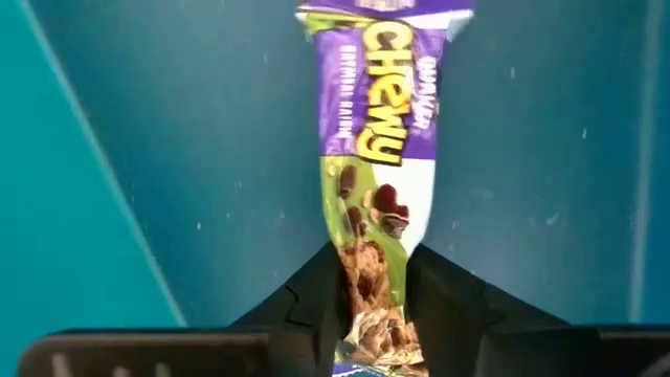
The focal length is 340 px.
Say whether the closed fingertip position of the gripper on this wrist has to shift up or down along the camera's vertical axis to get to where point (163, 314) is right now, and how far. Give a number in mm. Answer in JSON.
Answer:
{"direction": "down", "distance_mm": 26}

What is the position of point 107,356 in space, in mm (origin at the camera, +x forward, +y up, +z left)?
(35, -17, 24)

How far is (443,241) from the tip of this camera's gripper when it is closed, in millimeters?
26

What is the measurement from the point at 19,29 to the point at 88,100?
0.074ft

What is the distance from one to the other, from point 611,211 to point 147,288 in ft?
0.520

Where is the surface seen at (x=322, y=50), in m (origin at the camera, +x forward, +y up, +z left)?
(0.081, 0.034, 0.004)

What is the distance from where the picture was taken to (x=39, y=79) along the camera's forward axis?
0.097 m

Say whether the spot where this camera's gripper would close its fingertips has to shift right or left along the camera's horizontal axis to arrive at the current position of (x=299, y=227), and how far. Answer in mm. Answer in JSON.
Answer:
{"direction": "left", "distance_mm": 23}

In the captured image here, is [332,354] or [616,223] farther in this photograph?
[616,223]

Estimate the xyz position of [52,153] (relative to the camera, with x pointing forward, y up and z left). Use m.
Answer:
(0.100, 0.012, 0.085)

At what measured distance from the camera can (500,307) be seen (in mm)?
63

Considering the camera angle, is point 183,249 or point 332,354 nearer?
point 332,354

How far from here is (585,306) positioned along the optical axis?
12.0 cm

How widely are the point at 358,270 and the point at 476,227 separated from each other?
0.048m

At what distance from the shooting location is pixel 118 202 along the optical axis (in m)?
0.113

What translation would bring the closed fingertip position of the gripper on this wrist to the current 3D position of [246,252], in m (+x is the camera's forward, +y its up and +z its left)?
(0.007, -0.002, 0.042)

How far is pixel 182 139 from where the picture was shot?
0.342 ft

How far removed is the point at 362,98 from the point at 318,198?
0.130ft

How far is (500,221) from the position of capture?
0.110 meters

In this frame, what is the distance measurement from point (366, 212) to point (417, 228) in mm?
13

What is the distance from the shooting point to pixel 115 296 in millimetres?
113

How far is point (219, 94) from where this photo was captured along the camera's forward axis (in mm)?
99

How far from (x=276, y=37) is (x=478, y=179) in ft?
0.241

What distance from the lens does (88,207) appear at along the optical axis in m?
0.107
